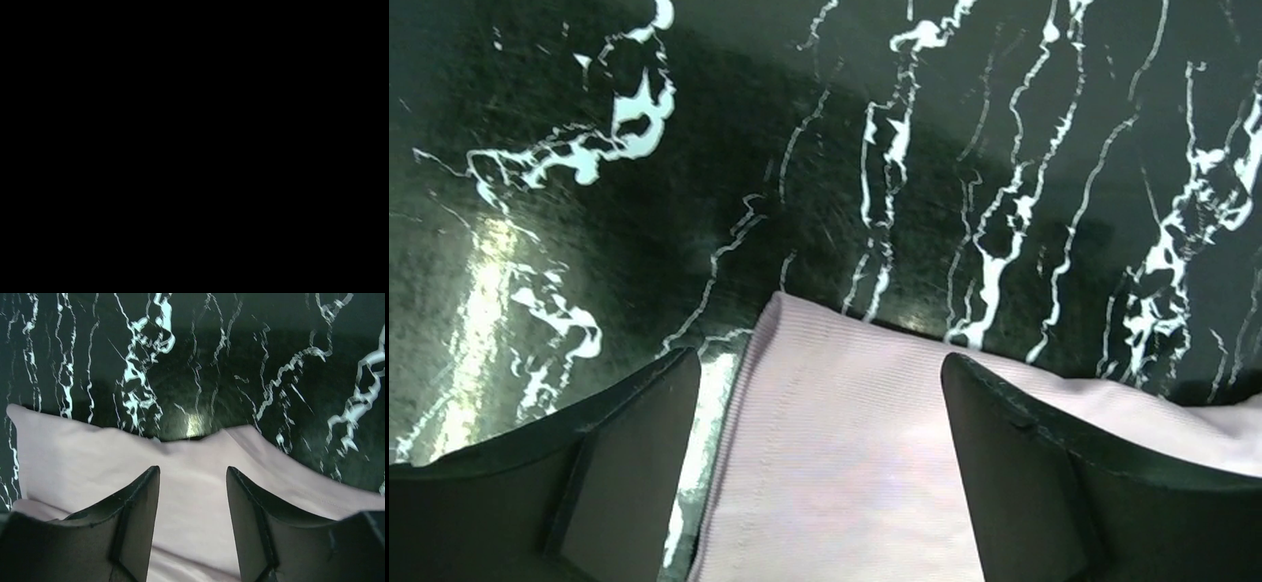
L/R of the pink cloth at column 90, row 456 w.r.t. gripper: left
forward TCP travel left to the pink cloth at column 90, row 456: 9.9 centimeters
